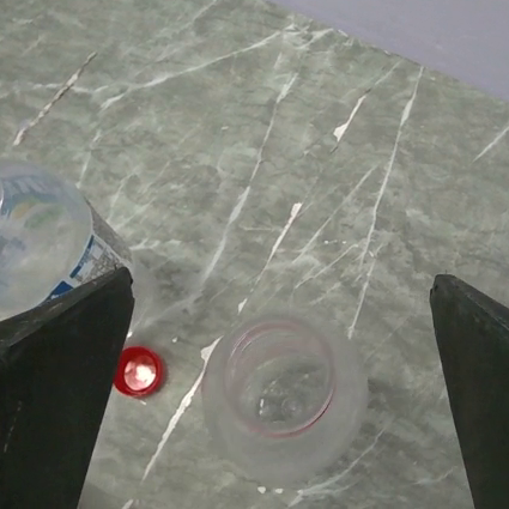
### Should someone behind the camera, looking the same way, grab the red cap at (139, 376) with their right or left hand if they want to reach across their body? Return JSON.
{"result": "right"}

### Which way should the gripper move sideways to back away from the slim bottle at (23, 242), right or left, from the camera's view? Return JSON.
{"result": "right"}

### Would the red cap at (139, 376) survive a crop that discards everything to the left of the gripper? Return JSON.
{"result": "no"}

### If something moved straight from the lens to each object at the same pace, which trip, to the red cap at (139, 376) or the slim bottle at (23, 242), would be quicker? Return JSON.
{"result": "the slim bottle"}

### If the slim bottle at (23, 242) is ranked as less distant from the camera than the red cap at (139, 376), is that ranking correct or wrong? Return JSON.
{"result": "correct"}

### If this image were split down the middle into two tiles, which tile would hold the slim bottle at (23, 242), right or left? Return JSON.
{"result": "left"}

